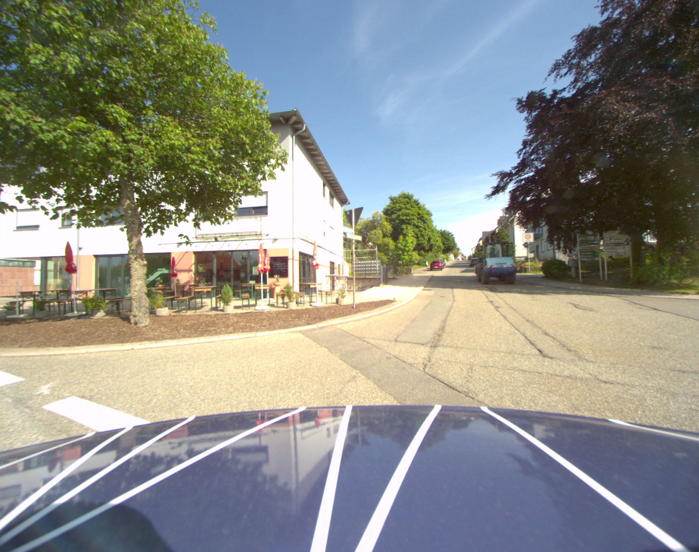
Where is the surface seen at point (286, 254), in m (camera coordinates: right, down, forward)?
(-3.08, -1.07, 12.67)

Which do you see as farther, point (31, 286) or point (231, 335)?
point (31, 286)

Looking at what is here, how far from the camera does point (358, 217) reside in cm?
896

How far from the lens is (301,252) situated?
14.3 meters

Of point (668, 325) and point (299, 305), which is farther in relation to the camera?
point (299, 305)

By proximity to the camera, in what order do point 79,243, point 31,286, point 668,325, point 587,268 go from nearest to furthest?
point 668,325, point 79,243, point 587,268, point 31,286

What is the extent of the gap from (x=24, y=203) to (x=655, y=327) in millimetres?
14595

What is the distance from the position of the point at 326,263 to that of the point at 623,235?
17239mm

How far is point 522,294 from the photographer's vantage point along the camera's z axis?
11505 mm

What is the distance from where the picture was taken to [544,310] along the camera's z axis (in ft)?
26.7

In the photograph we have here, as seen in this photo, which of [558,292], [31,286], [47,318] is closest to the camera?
[47,318]

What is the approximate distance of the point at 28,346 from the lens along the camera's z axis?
5802 millimetres

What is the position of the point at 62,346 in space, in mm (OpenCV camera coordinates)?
(-6346, 1545, 5805)

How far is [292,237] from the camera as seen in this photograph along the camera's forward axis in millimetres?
13143

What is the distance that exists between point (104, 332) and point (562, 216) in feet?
64.0

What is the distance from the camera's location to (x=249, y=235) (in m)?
13.0

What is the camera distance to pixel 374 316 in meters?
8.06

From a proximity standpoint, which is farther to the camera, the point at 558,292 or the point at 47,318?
the point at 558,292

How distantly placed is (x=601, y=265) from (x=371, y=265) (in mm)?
19607

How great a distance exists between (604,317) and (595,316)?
179mm

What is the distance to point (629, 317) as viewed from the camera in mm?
6943

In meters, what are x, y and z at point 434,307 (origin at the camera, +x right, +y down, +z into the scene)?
(2.96, 1.09, 9.22)

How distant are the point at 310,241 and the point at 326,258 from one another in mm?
3709
